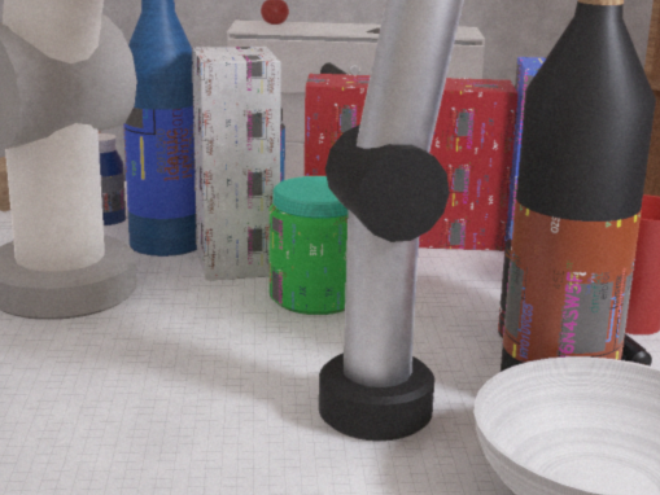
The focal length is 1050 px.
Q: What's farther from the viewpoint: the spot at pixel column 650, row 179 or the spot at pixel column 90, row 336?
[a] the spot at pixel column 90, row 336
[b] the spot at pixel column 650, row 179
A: b
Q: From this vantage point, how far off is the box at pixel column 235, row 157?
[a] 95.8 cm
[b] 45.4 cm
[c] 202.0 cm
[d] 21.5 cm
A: a
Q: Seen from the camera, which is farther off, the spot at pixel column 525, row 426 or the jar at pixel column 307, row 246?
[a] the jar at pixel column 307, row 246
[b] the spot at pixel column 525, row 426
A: a
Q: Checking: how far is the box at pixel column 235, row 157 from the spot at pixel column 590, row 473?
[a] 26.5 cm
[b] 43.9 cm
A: b
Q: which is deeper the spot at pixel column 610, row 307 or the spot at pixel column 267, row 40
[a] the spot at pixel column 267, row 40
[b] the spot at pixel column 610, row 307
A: a
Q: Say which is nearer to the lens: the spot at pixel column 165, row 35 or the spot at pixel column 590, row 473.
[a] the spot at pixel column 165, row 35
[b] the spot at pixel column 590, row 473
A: b
